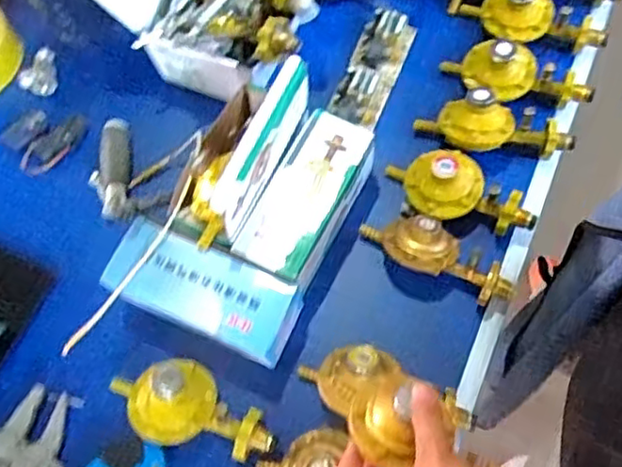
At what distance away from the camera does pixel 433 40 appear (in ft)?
2.607

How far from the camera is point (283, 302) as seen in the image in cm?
63.9

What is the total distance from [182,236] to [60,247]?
0.177 m

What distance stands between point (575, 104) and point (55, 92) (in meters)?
0.624

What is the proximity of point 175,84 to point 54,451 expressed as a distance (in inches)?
17.14

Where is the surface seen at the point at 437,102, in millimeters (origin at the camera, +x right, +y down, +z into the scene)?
(154, -161, 780)

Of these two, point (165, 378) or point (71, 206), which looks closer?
point (165, 378)

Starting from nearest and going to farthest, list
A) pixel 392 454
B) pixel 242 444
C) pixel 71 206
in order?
1. pixel 392 454
2. pixel 242 444
3. pixel 71 206

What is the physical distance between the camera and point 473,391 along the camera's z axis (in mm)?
673

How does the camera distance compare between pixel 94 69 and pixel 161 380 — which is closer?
pixel 161 380

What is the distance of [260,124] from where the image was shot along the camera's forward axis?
0.614 metres

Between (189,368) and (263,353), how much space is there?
0.074m

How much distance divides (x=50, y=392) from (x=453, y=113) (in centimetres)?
52.5

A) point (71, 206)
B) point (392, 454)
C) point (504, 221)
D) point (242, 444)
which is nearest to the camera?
point (392, 454)

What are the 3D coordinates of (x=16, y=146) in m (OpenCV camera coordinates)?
(-0.351, -0.104, 0.777)

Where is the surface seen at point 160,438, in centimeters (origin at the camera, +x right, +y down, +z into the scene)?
(-14.2, 19.3, 61.1)

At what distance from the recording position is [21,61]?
81.5cm

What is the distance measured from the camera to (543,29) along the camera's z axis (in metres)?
0.761

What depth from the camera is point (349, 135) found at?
2.222 ft

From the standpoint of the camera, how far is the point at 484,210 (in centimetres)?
70.3

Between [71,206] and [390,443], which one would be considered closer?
[390,443]

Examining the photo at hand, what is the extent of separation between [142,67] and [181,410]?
1.358 ft

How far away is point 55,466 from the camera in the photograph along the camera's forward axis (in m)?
0.636
